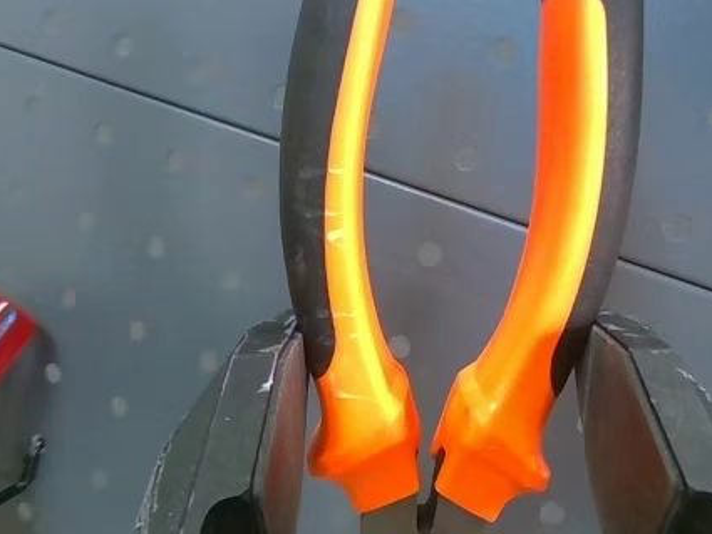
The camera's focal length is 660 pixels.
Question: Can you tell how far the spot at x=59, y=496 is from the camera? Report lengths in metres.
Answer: About 0.216 m from the camera.

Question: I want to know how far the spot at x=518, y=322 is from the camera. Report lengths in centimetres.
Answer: The depth is 12.3 cm.

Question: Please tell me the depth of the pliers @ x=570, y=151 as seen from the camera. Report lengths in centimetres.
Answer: I'd estimate 11.4 cm.

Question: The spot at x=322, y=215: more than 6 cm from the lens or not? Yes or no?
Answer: Yes.

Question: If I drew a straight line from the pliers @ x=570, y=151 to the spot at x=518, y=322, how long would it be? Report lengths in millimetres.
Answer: roughly 32 mm

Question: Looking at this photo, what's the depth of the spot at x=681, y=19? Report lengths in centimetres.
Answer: Depth: 14.3 cm.

